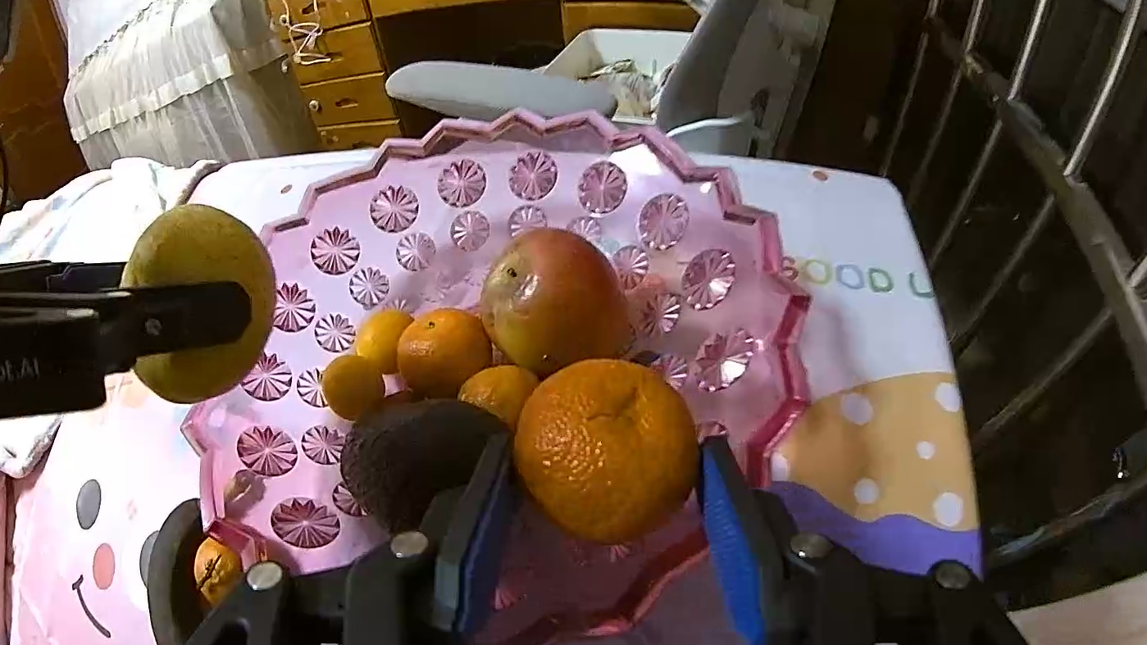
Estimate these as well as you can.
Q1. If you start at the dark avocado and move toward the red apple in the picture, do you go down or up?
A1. Up

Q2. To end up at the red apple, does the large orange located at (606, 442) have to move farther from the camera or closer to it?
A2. Farther

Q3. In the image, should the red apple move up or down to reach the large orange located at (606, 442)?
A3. Down

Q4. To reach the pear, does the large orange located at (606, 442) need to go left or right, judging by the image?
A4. Left

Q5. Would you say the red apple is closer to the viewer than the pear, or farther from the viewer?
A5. Farther

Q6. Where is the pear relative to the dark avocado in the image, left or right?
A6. Left

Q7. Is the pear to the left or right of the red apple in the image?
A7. Left

